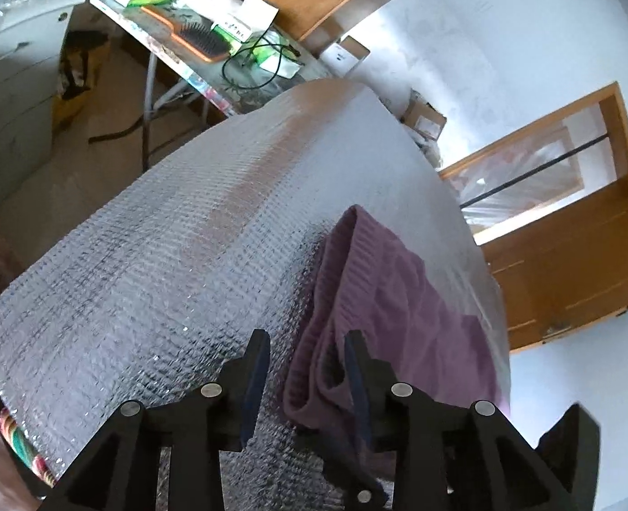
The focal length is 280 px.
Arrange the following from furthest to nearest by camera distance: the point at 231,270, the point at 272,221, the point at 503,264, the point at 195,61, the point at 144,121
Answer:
the point at 503,264 > the point at 144,121 > the point at 195,61 > the point at 272,221 > the point at 231,270

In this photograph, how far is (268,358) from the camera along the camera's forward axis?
0.368 ft

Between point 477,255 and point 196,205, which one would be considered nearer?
point 196,205

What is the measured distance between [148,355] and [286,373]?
7.4cm

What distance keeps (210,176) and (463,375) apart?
344mm

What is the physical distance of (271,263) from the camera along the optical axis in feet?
0.548

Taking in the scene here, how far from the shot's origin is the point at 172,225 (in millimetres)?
148

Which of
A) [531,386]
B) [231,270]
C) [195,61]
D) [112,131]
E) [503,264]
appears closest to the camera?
[231,270]

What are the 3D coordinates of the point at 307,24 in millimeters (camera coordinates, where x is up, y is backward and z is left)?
(789, -706, 21)

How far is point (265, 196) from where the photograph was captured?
186 mm

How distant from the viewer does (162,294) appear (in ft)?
0.382

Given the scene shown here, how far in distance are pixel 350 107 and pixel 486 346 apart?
41.2 cm

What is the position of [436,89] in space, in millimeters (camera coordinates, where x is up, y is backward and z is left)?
(872, -1168, -644)

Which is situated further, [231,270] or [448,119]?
[448,119]

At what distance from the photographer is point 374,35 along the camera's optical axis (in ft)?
3.505

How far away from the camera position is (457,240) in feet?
1.716

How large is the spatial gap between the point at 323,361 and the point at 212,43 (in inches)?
22.16

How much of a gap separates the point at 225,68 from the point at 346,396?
54.2 cm

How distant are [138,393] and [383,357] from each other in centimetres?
13.9

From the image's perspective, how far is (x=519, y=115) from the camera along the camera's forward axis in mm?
1055

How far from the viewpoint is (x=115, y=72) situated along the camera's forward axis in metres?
0.794

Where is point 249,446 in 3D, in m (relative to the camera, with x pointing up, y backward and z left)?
(-0.093, -0.110, 0.031)

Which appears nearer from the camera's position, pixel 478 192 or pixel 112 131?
pixel 112 131
